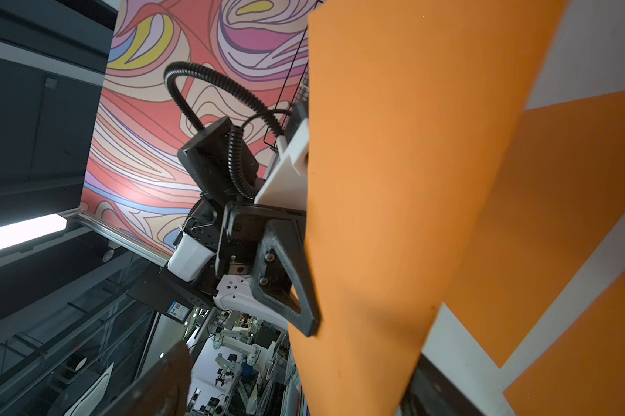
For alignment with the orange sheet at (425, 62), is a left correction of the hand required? No.
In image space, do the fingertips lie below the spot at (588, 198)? Yes.
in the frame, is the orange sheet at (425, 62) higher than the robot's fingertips Yes.
